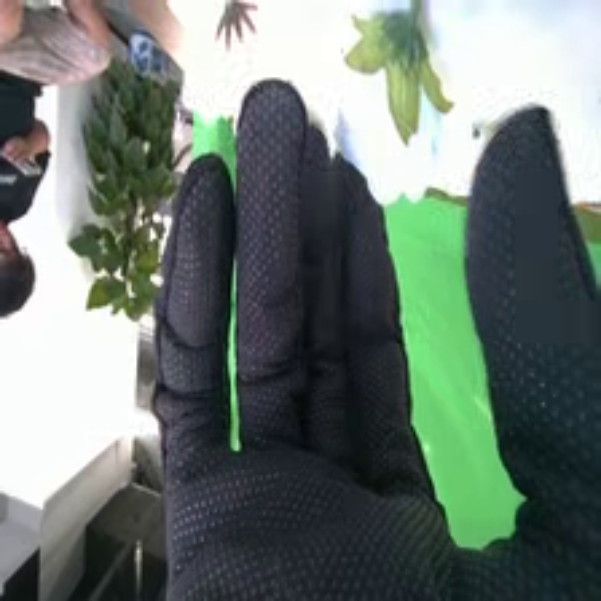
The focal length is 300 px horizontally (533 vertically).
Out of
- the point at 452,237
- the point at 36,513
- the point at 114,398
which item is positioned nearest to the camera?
the point at 452,237

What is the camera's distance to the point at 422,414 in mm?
1280

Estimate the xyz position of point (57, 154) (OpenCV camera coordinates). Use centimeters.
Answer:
(-197.1, -65.1, 240.6)

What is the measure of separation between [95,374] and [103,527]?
820mm

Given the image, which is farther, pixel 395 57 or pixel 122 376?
pixel 122 376

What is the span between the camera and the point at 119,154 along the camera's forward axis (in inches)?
101.39

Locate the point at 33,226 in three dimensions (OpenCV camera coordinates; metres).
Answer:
(-2.034, -0.305, 2.262)

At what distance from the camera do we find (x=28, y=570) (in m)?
2.24

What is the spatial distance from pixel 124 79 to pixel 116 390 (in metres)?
1.84

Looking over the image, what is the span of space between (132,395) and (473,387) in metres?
3.67

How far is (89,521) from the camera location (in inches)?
112.91

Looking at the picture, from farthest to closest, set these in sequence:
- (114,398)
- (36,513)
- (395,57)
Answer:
(114,398) > (36,513) > (395,57)

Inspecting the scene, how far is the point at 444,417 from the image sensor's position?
4.130 feet

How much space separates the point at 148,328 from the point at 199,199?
4359 mm

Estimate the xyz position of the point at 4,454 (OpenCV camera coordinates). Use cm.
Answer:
(-214.0, 62.8, 215.5)

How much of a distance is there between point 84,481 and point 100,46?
2421 mm

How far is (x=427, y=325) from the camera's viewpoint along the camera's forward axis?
122.8 centimetres

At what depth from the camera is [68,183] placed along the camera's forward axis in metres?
2.50

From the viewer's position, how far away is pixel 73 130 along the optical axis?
99.43 inches

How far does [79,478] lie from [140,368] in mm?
1182

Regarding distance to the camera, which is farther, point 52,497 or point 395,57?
point 52,497

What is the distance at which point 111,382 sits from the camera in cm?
318.5
